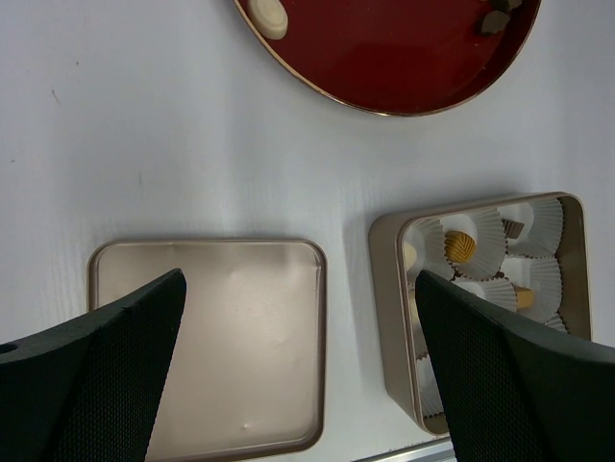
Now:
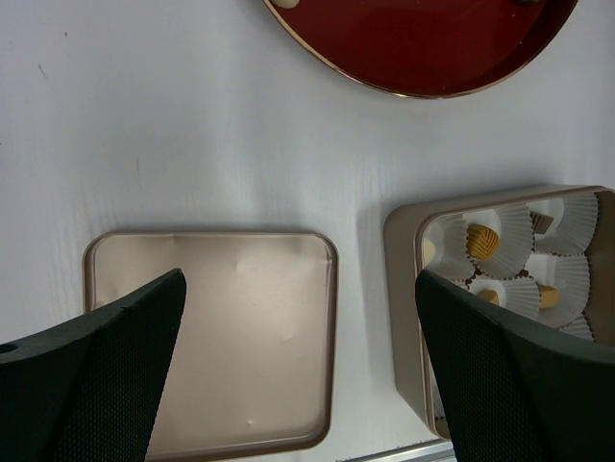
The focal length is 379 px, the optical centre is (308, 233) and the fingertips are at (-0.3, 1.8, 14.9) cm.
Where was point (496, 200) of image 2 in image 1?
[471, 206]
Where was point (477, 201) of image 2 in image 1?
[453, 207]
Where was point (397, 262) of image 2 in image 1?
[381, 267]
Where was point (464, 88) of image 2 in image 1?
[436, 106]
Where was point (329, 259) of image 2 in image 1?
[318, 265]
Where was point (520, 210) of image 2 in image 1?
[492, 216]
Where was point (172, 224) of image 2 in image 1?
[171, 234]
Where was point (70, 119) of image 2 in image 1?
[78, 138]
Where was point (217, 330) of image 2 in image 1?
[214, 335]
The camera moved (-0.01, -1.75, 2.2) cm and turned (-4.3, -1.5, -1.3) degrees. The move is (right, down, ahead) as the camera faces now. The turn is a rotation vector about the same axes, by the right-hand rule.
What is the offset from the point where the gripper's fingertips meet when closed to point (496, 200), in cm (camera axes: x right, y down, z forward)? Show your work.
Same point in image 1: (471, 206)
Lens distortion: small
Corrected for the turn = (471, 206) rotated by (4.3, 1.5, 1.3) degrees = (485, 181)
Shift in y = 181 - 200 = -19 px
Pixels from centre = 181 - 233 = -52 px
Depth = (focal length * move down - pixels from centre * move ahead) / shift = (379 * (-1.75) - (-52) * 2.2) / (-19) = (-663.25 - (-114.4)) / (-19) = -548.85 / (-19) = 28.9 cm
Right of the camera ~ 14.5 cm
Down from the camera ~ -2.5 cm
From the fingertips = (right, down, depth) - fingertips = (14.5, -2.5, 28.9) - (-0.3, 1.8, 14.9) = (14.8, -4.3, 14.0) cm
Would the fingertips close on that exact spot? no
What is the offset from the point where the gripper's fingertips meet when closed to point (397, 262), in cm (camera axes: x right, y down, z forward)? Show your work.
Same point in image 1: (381, 267)
Lens distortion: small
Corrected for the turn = (381, 267) rotated by (4.3, 1.5, 1.3) degrees = (391, 240)
Shift in y = 240 - 262 = -22 px
Pixels from centre = 240 - 233 = 7 px
Depth = (focal length * move down - pixels from centre * move ahead) / shift = (379 * (-1.75) - 7 * 2.2) / (-22) = (-663.25 - 15.4) / (-22) = -678.65 / (-22) = 30.8 cm
Right of the camera = (x - centre x) * depth / focal length = (397 - 308) * 30.8 / 379 = 7.2 cm
Down from the camera = (y - centre y) * depth / focal length = (262 - 233) * 30.8 / 379 = 2.4 cm
From the fingertips = (right, down, depth) - fingertips = (7.2, 2.4, 30.8) - (-0.3, 1.8, 14.9) = (7.5, 0.6, 15.9) cm
Would the fingertips close on that exact spot? no
